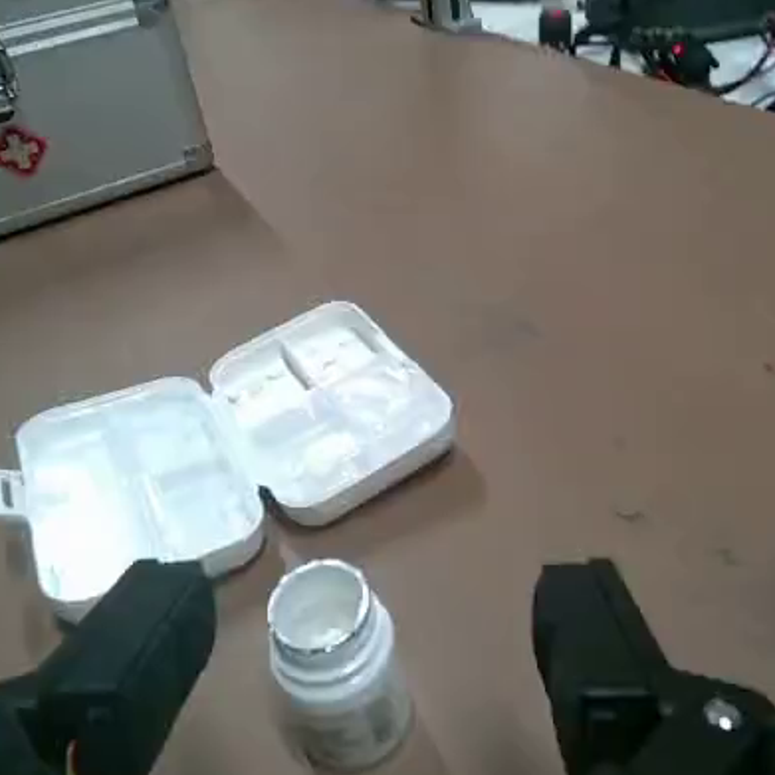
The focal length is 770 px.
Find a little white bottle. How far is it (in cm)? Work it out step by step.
Position in the image: (332, 635)
Endpoints: (276, 679), (393, 651)
Apparent size = √((393 - 276)² + (679 - 651)²) = 120 px
Real size ≈ 3.0 cm
Depth = focal length × real size / apparent size = 770 × 3.0 / 120 = 19.2 cm
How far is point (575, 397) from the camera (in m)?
0.322
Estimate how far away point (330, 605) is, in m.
0.201
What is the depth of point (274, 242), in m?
0.469
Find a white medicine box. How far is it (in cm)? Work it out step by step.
Position in the image: (320, 415)
Endpoints: (31, 531), (431, 378)
Apparent size = √((431 - 31)² + (531 - 378)²) = 428 px
Real size ≈ 15.3 cm
Depth = focal length × real size / apparent size = 770 × 15.3 / 428 = 27.5 cm
